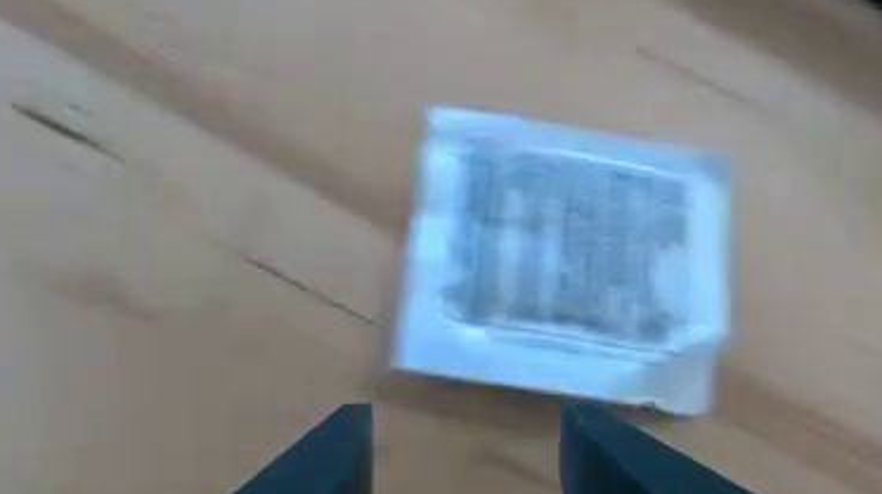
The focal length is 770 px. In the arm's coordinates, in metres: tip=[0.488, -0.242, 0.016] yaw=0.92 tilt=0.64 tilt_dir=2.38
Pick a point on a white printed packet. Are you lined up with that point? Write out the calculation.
White printed packet: pixel (566, 289)
Spot straight below the gripper: (458, 442)
Gap right in the picture ≈ 0.018 m
Gap up in the picture ≈ 0.025 m
Picture right, in the arm's axes = (cos(yaw), sin(yaw)) = (cos(0.92), sin(0.92)) = (0.606, 0.796)
Picture up, in the arm's axes = (-sin(yaw), cos(yaw)) = (-0.796, 0.606)
Move = gap right × picture right + gap up × picture up = 0.018 × (0.606, 0.796) + 0.025 × (-0.796, 0.606) = (-0.009, 0.029) m
Goal = tip + move = (0.488, -0.242) + (-0.009, 0.029) = (0.479, -0.213) m
Distance to move = √((-0.009)² + 0.029²) = 0.030 m
Lined up (within 0.02 m)? 0.030 ≥ 0.02, so no
